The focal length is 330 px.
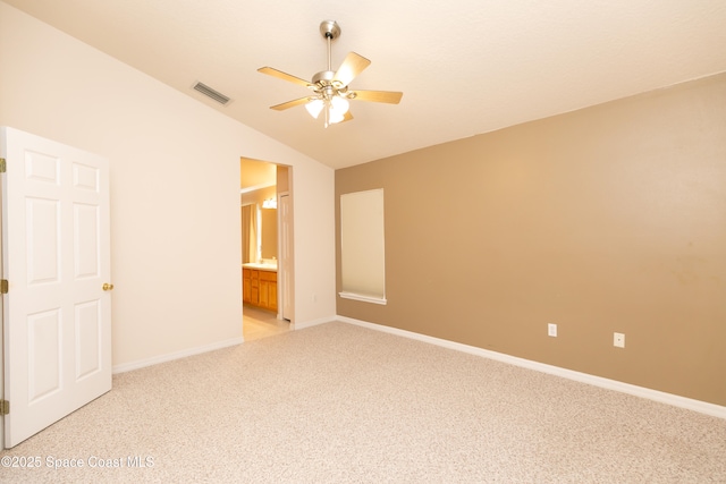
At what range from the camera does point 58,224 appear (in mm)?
2453

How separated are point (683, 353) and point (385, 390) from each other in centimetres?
237

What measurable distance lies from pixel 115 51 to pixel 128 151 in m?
0.96

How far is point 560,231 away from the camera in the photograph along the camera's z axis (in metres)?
3.16

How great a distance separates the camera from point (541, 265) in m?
3.29

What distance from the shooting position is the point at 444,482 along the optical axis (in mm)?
1783

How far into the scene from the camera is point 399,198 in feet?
14.9

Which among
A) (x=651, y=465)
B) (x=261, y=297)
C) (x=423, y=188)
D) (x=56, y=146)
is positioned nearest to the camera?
(x=651, y=465)

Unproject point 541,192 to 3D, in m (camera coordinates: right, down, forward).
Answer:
(1.77, -0.50, 3.27)

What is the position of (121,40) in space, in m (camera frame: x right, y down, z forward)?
(-2.25, -1.88, 3.08)

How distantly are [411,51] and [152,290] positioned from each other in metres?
3.52

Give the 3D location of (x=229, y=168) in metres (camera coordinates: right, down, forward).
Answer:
(-1.70, -0.94, 4.21)

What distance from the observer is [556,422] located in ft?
7.75

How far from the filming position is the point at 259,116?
4.04m

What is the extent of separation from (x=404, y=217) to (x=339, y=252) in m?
1.38

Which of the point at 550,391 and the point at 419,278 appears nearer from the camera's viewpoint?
the point at 550,391

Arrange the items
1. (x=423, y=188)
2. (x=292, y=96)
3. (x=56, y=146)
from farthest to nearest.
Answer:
(x=423, y=188), (x=292, y=96), (x=56, y=146)

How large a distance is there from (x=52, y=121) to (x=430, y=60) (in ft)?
11.2

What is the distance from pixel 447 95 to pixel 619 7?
4.47 ft

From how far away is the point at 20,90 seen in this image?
9.25 ft

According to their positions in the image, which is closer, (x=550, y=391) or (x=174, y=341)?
(x=550, y=391)

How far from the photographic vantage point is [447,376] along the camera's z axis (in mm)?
3178
